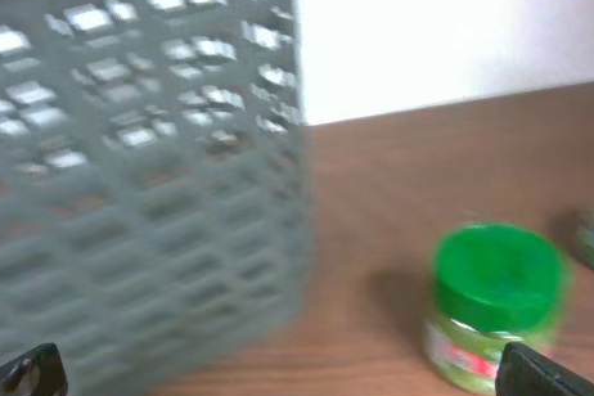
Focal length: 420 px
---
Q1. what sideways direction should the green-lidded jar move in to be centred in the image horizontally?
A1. left

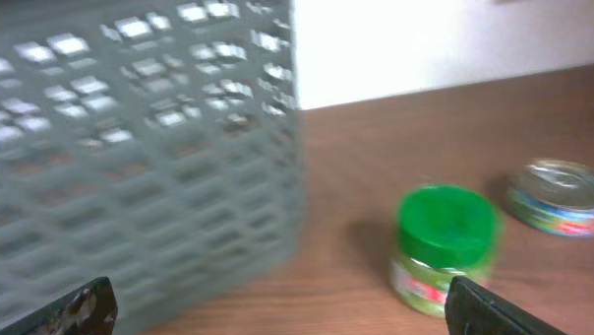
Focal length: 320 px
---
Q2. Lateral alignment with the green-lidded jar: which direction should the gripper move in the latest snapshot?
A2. right

